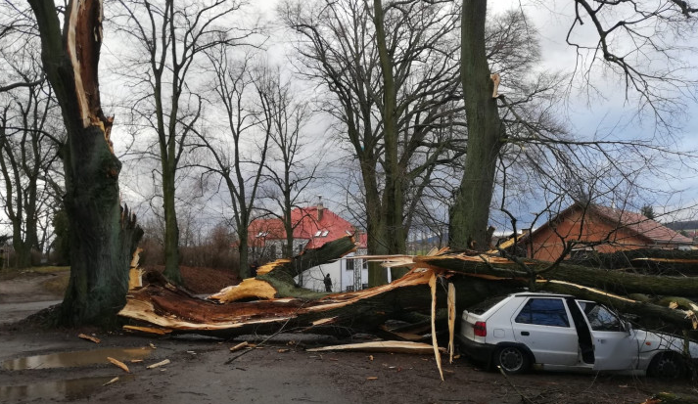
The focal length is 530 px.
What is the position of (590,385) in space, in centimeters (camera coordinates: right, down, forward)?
(315, 240, 692)

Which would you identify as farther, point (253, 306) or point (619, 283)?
point (253, 306)

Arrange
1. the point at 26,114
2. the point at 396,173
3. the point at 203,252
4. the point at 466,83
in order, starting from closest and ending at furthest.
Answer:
1. the point at 466,83
2. the point at 396,173
3. the point at 26,114
4. the point at 203,252

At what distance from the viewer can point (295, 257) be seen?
13.4 metres

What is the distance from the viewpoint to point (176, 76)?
988 inches

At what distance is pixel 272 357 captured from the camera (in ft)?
27.9

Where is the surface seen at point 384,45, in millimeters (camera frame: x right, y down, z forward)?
(1266, -5619, 19060)

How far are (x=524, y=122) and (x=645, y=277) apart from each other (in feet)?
13.1

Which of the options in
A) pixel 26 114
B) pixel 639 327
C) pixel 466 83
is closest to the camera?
pixel 639 327

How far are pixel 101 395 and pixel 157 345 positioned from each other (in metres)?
3.51

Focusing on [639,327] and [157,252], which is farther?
[157,252]

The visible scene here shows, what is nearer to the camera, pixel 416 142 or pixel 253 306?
pixel 253 306

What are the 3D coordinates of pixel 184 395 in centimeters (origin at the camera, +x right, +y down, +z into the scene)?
(-188, 221, 610)

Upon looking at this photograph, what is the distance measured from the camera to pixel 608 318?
7897 millimetres

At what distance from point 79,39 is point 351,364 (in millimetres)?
8587

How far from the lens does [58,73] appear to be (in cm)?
1045

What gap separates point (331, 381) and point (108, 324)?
5.55 m

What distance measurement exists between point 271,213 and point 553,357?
2928cm

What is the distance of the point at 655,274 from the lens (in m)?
9.35

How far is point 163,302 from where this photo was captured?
10.6 m

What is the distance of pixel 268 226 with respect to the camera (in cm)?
4465

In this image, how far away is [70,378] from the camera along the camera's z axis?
679cm

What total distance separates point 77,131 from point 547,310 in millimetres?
9228
